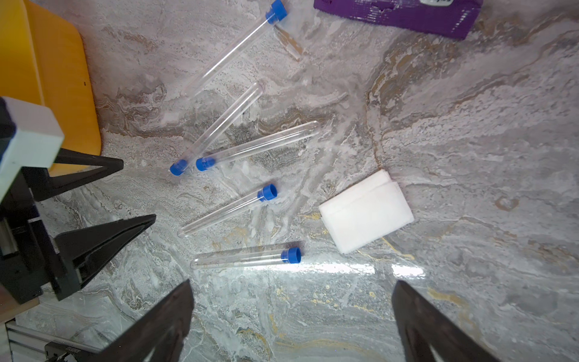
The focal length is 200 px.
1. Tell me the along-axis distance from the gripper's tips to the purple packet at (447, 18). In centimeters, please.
13.7cm ahead.
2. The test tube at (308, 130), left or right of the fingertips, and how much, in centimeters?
Maybe 1.8cm right.
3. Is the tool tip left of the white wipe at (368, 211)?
yes
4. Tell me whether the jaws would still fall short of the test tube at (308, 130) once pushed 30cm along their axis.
no
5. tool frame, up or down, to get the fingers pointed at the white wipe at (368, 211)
Shift down.
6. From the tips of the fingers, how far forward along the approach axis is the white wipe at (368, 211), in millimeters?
100mm.
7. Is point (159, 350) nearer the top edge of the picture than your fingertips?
No.
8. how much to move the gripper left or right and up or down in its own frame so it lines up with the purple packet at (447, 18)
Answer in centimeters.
Move the gripper 12.5cm right and 12.2cm up.
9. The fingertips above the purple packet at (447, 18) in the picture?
No.
